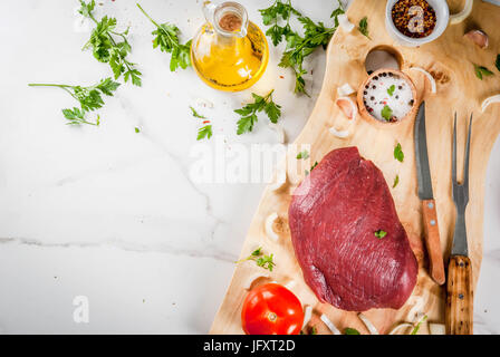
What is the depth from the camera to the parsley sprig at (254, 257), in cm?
72.2
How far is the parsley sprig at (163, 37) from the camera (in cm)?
75.5
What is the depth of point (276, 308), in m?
0.682
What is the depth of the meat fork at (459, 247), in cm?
71.2
